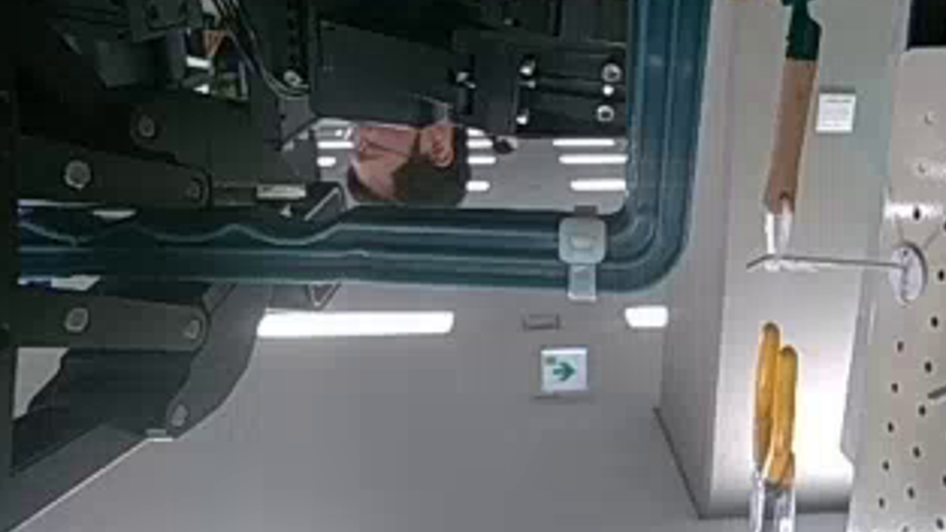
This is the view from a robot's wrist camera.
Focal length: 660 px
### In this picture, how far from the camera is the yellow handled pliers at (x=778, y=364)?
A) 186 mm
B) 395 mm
B

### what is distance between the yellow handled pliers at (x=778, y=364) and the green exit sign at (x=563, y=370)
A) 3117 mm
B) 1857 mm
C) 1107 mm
A

